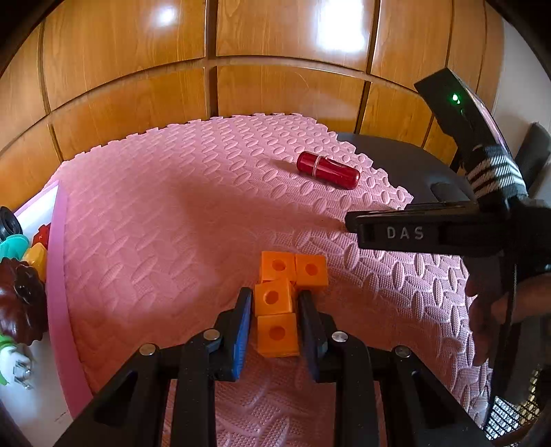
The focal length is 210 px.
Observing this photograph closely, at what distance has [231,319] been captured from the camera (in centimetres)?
8.5

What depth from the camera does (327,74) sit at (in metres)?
0.369

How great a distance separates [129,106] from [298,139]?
1.120ft

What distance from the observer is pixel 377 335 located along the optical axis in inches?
4.52

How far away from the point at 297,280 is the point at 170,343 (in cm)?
8.3

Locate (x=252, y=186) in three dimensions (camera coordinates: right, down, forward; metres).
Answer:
(-0.022, -0.054, 0.211)

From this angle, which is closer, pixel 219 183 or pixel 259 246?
pixel 259 246

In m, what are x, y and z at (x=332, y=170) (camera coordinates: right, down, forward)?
(0.062, -0.074, 0.213)

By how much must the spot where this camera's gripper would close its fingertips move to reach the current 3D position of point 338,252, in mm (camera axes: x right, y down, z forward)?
(50, -24, 30)

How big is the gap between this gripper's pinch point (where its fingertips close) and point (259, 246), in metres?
0.043

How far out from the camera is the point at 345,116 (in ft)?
1.531

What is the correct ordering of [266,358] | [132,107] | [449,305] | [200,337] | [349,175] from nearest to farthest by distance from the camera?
1. [200,337]
2. [266,358]
3. [449,305]
4. [349,175]
5. [132,107]

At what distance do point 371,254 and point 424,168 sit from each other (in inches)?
15.75

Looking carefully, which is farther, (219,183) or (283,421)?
(219,183)

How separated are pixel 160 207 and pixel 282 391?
182 mm

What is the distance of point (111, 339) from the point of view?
3.71 inches

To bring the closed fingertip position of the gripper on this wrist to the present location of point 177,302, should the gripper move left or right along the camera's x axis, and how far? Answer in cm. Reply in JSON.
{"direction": "left", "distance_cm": 6.1}

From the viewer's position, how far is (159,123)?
33.8cm

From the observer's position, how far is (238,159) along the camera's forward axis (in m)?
0.249

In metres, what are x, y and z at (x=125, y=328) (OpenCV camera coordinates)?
(-0.095, 0.057, 0.102)

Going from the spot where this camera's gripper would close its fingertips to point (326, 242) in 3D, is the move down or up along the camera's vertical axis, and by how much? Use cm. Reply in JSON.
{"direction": "up", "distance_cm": 3.3}

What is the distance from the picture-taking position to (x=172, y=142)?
28.3cm

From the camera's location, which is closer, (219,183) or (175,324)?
(175,324)

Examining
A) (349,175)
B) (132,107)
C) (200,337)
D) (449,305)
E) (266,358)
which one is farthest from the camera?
(132,107)

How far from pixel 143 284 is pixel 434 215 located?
0.581ft

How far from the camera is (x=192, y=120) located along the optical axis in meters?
0.364

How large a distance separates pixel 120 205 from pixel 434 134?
0.989 metres
